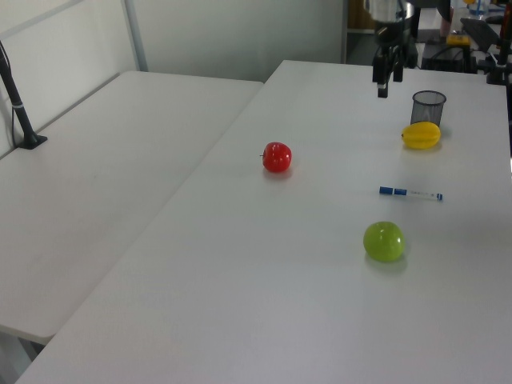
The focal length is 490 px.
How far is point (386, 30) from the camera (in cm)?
103.0
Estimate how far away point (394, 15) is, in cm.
99.2
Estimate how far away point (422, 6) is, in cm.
88.7
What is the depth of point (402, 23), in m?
1.023
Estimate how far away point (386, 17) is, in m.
1.000
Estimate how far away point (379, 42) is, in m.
1.048
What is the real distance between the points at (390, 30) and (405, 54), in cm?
13.3
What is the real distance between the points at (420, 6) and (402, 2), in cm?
9.2
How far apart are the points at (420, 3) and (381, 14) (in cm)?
13.1
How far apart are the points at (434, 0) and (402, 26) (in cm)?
14.9
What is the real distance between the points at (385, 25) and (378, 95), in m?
0.150
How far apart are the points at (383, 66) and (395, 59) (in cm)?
4.7
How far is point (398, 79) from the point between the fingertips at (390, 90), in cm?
4.5
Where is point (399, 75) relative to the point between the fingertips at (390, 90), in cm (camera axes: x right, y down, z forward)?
2.7, -3.7, 1.5
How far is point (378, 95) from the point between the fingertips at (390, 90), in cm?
5.7
